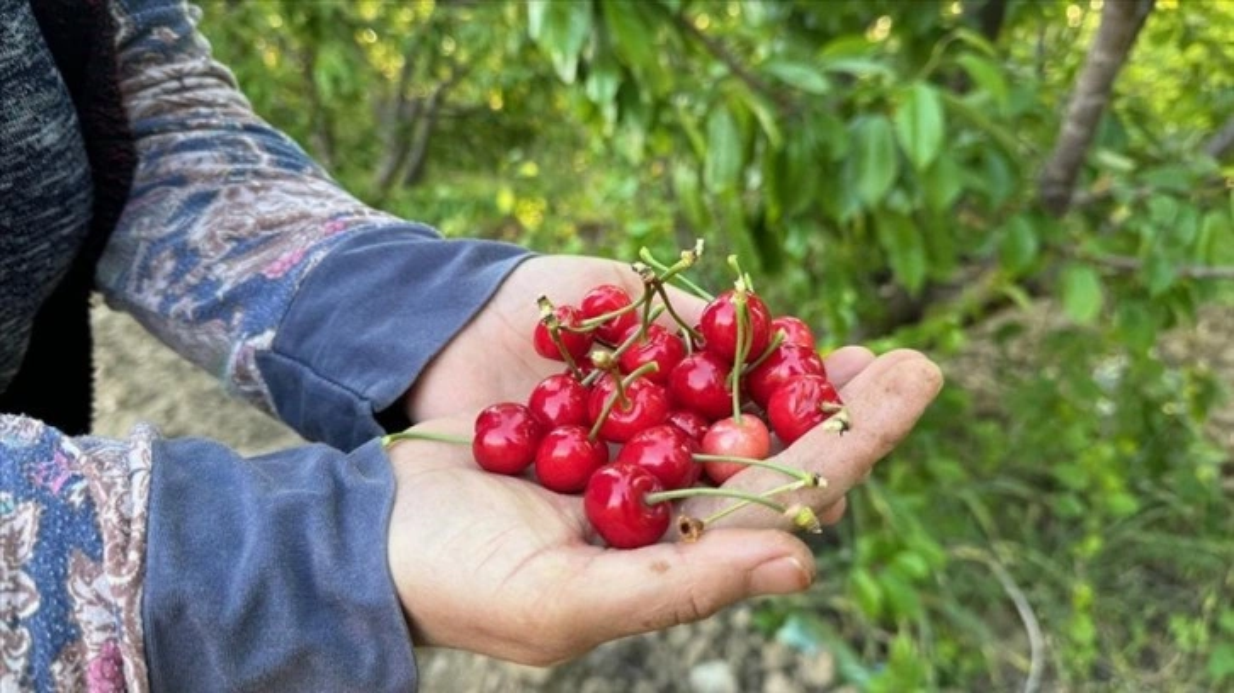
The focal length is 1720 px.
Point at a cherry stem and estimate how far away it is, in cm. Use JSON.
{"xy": [711, 493], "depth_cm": 41.3}
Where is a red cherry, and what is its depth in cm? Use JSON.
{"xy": [626, 507], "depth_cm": 41.4}
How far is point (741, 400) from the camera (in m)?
0.49
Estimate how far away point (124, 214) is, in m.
0.51
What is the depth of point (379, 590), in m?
0.38
